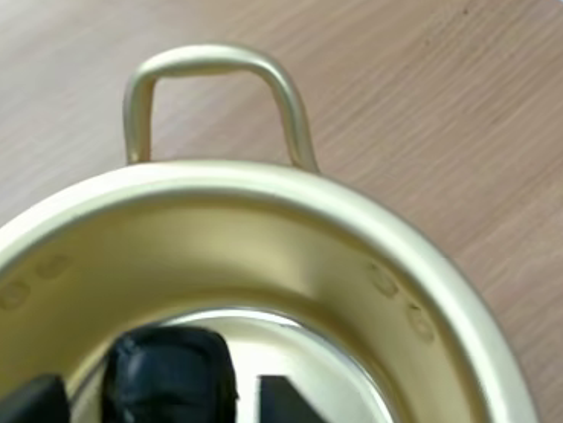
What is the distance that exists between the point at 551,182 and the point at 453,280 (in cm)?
11.5

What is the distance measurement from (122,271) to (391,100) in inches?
5.80

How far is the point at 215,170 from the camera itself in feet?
0.53

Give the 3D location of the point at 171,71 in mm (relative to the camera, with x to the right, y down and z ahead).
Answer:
(-52, -66, 277)

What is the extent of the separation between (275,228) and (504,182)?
12.0 cm

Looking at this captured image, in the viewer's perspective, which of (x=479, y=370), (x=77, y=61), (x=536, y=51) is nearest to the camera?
(x=479, y=370)

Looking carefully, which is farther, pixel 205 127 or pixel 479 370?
pixel 205 127

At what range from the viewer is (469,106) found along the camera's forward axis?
25.6 centimetres

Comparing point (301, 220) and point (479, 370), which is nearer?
point (479, 370)

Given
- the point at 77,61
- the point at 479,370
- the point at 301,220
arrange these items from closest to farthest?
the point at 479,370 → the point at 301,220 → the point at 77,61

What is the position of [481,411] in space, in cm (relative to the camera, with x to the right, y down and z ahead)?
(4.2, 4.3, 12.8)

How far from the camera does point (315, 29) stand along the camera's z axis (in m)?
0.29

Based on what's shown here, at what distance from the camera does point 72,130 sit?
27.4 centimetres

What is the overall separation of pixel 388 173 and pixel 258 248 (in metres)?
0.10

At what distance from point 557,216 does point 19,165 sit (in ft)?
0.75

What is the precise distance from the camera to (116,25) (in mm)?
305

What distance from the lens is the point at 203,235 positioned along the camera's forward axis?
0.16m

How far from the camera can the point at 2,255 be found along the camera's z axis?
0.512ft

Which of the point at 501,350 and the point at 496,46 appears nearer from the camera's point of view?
the point at 501,350

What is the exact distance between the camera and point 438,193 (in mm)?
238

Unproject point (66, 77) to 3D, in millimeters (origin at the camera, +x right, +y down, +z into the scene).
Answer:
(-108, -68, 292)

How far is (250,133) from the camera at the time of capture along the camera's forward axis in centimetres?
26.1

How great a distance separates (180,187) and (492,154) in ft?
0.46
